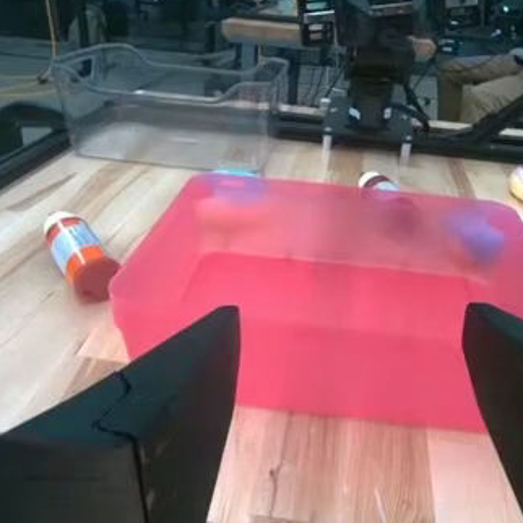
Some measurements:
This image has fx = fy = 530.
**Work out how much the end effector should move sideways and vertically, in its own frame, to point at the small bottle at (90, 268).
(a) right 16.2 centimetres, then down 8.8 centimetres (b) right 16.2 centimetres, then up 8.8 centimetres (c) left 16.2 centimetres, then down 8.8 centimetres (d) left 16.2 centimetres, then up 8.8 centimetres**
c

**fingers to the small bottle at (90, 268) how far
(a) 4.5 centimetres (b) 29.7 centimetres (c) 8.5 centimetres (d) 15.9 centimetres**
b

